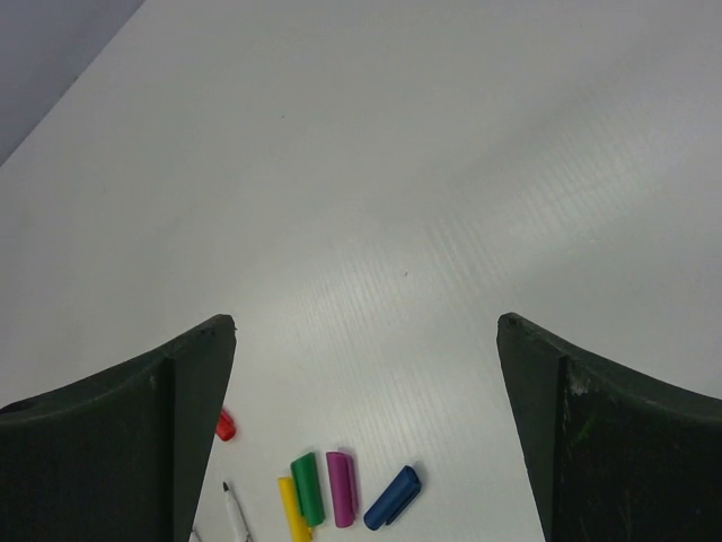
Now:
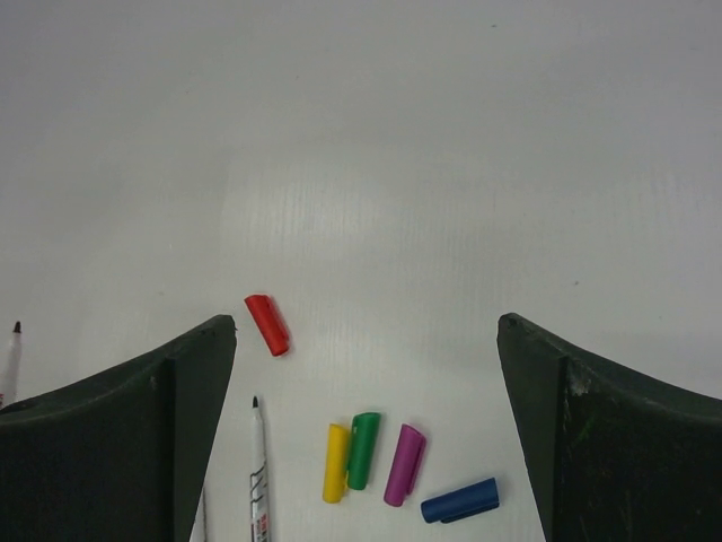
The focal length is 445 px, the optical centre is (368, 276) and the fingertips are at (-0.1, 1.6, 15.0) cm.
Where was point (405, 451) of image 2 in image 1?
[335, 474]
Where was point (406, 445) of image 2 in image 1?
[335, 467]
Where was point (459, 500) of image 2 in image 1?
[388, 498]
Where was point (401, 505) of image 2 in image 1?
[351, 524]
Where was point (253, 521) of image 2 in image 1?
out of view
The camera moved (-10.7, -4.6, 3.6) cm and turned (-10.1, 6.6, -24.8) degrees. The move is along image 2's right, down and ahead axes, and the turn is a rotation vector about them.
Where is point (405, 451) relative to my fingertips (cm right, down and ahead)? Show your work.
Same point in image 1: (335, 474)
Lens distortion: small
Without the rotation = (335, 474) rotated by (10.1, -6.6, 24.8) degrees = (226, 351)
Shift in x = 226 - 405 = -179 px
Pixels from centre = 226 - 368 = -142 px
Depth = (focal length * move right - pixels from centre * move ahead) / shift = (445 * (-10.7) - (-142) * 3.6) / (-179) = (-4761.5 - (-511.2)) / (-179) = -4250.3 / (-179) = 23.7 cm
Right of the camera = (x - centre x) * depth / focal length = (405 - 368) * 23.7 / 445 = 2.0 cm
Down from the camera = (y - centre y) * depth / focal length = (451 - 276) * 23.7 / 445 = 9.3 cm
Offset = (right, down, depth) - fingertips = (2.0, 9.3, 23.7) - (-0.1, 1.6, 15.0) = (2.1, 7.7, 8.7) cm
Between the fingers? no
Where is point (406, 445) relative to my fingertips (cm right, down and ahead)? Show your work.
Same point in image 1: (335, 467)
Lens distortion: small
Without the rotation = (335, 467) rotated by (10.1, -6.6, 24.8) degrees = (228, 345)
Shift in x = 228 - 406 = -178 px
Pixels from centre = 228 - 368 = -140 px
Depth = (focal length * move right - pixels from centre * move ahead) / shift = (445 * (-10.7) - (-140) * 3.6) / (-178) = (-4761.5 - (-504)) / (-178) = -4257.5 / (-178) = 23.9 cm
Right of the camera = (x - centre x) * depth / focal length = (406 - 368) * 23.9 / 445 = 2.0 cm
Down from the camera = (y - centre y) * depth / focal length = (445 - 276) * 23.9 / 445 = 9.1 cm
Offset = (right, down, depth) - fingertips = (2.0, 9.1, 23.9) - (-0.1, 1.6, 15.0) = (2.1, 7.5, 8.9) cm
Between the fingers? no
